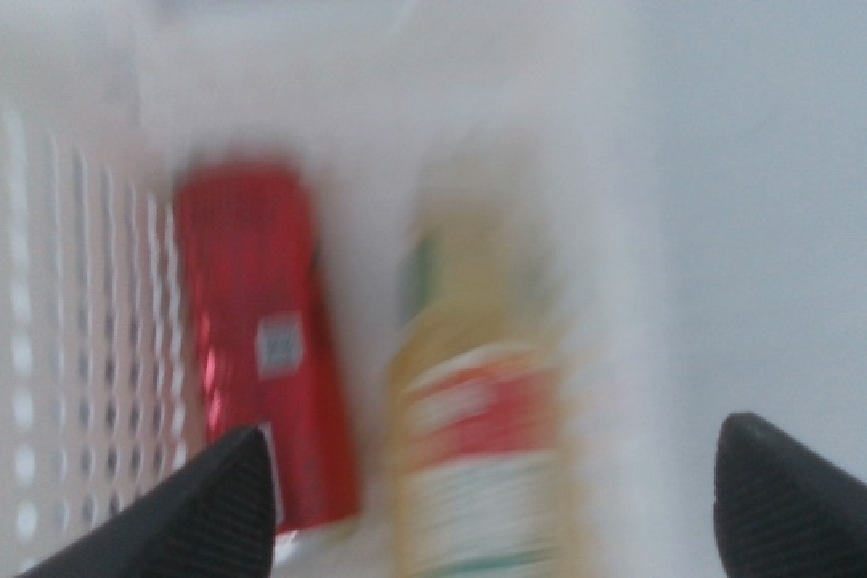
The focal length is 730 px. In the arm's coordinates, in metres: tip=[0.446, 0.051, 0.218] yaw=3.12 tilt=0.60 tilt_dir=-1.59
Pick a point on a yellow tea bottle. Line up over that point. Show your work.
Yellow tea bottle: at (477, 434)
Going straight down, the gripper lands at: (492, 458)
Gap right in the picture ≈ -0.004 m
Gap up in the picture ≈ 0.008 m
Picture right, in the arm's axes = (cos(yaw), sin(yaw)) = (cos(3.12), sin(3.12)) = (-1.000, 0.022)
Picture up, in the arm's axes = (-sin(yaw), cos(yaw)) = (-0.022, -1.000)
Move = gap right × picture right + gap up × picture up = -0.004 × (-1.000, 0.022) + 0.008 × (-0.022, -1.000) = (0.004, -0.008) m
New position = tip + move = (0.446, 0.051) + (0.004, -0.008) = (0.450, 0.043) m
Length of the move = √(0.004² + (-0.008)²) = 0.009 m
Already lined up (within 0.02 m)? 0.009 < 0.02, so yes
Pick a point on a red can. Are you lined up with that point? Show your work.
Red can: at (268, 378)
Going straight down, the gripper lands at: (492, 458)
Gap right in the picture ≈ -0.083 m
Gap up in the picture ≈ 0.033 m
Picture right, in the arm's axes = (cos(yaw), sin(yaw)) = (cos(3.12), sin(3.12)) = (-1.000, 0.022)
Picture up, in the arm's axes = (-sin(yaw), cos(yaw)) = (-0.022, -1.000)
Move = gap right × picture right + gap up × picture up = -0.083 × (-1.000, 0.022) + 0.033 × (-0.022, -1.000) = (0.082, -0.035) m
New position = tip + move = (0.446, 0.051) + (0.082, -0.035) = (0.528, 0.016) m
Length of the move = √(0.082² + (-0.035)²) = 0.089 m
Lined up (within 0.02 m)? 0.089 ≥ 0.02, so no
